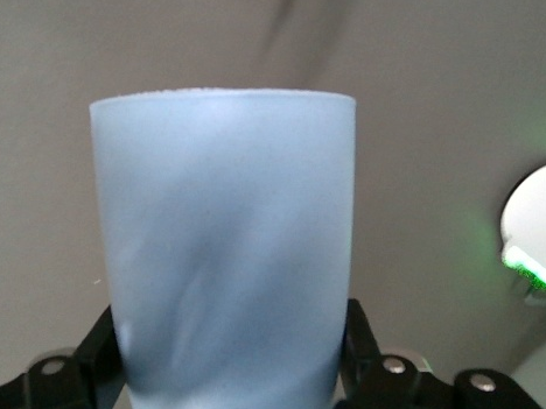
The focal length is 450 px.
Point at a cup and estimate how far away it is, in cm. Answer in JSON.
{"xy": [225, 185], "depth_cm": 10.6}
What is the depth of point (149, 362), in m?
0.124
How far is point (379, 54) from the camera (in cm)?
50.4
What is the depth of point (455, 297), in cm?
67.0
